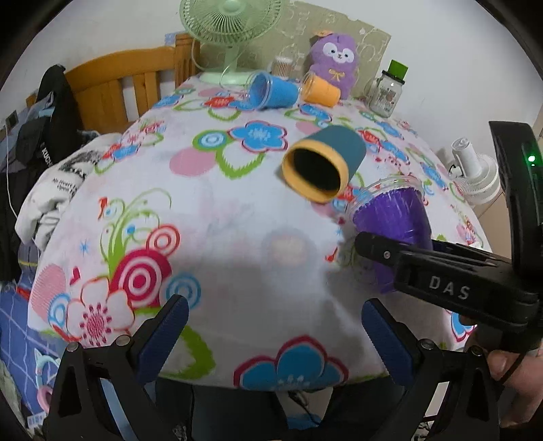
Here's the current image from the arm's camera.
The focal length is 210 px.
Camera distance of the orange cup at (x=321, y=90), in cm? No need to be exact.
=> Roughly 35 cm.
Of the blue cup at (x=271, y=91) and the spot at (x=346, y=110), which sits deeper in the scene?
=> The spot at (x=346, y=110) sits farther back.
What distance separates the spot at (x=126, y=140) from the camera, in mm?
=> 226 mm.
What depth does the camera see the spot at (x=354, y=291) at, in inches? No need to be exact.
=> It's 6 in away.
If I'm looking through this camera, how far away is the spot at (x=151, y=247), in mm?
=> 150 mm from the camera.
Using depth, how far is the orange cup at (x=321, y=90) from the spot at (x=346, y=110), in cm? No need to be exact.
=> Roughly 10 cm.
